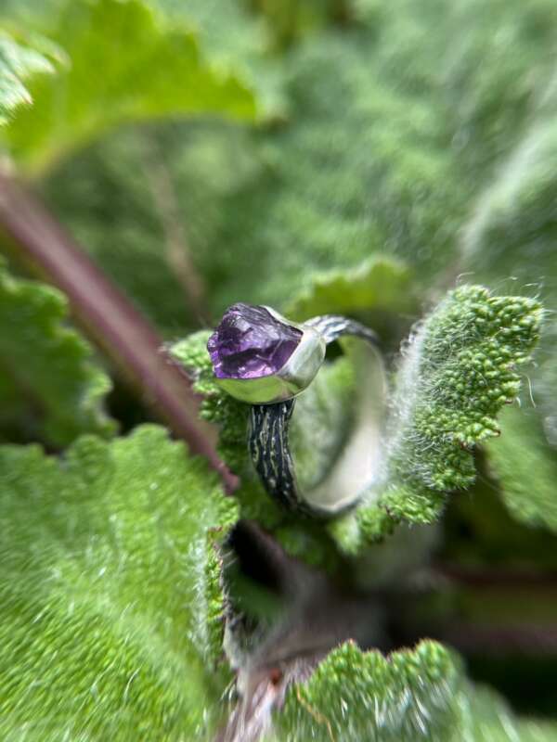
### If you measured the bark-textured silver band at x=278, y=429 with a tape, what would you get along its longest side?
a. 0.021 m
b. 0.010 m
a

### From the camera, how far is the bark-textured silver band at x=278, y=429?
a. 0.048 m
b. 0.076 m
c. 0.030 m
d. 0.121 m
d

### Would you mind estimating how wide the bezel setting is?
0.010 m.

